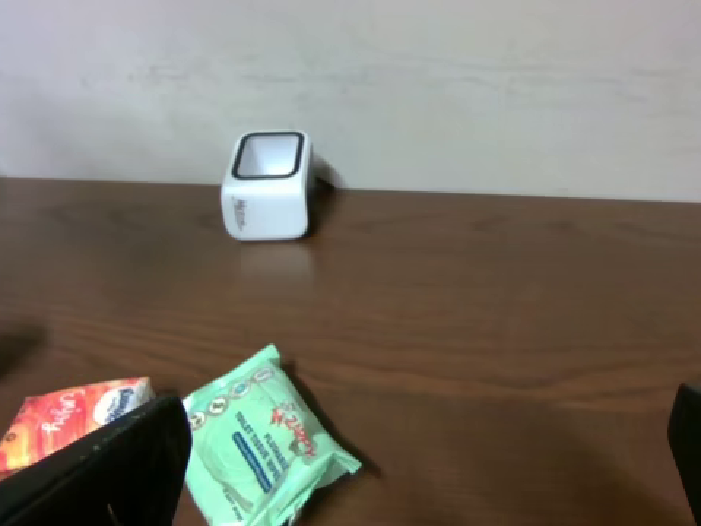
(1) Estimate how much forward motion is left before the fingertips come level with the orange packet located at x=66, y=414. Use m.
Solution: 0.136m
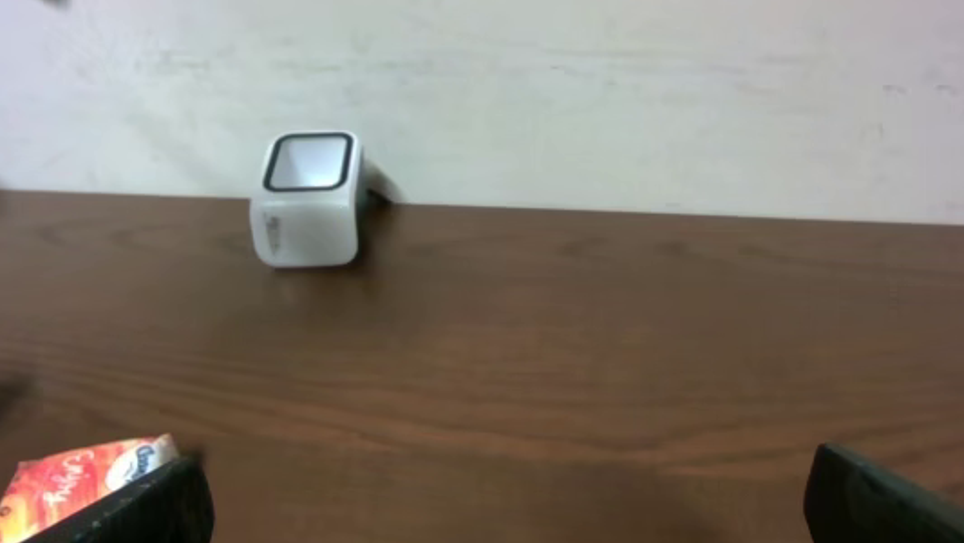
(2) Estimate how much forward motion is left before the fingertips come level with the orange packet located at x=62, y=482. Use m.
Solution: 0.137m
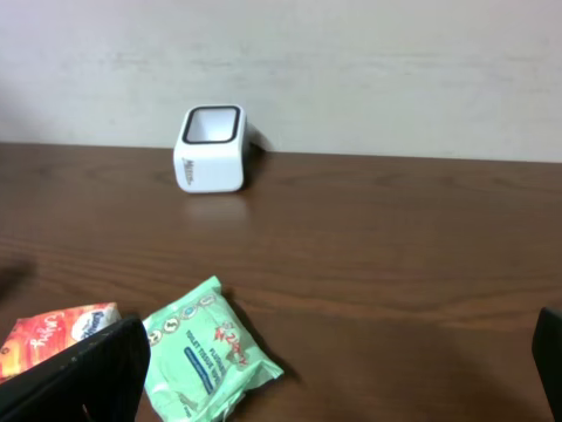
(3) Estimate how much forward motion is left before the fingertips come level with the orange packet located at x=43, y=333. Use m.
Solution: 0.136m
